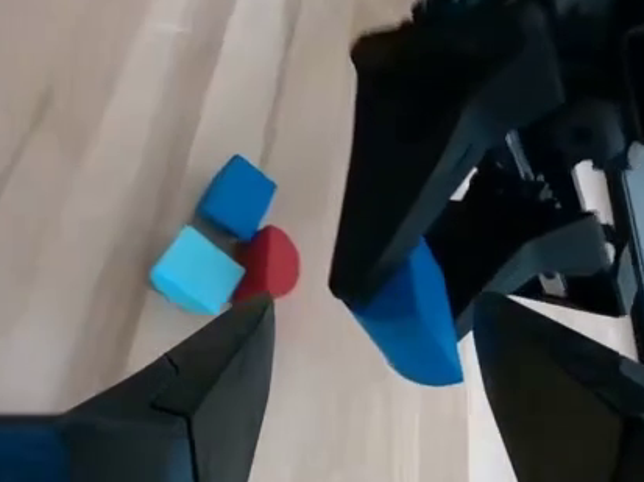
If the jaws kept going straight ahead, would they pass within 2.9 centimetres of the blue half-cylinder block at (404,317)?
Yes

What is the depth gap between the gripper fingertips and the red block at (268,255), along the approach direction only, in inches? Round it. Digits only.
5

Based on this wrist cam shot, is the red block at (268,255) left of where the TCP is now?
Yes

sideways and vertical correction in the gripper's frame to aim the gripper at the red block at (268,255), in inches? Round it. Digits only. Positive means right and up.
(-1, -2)

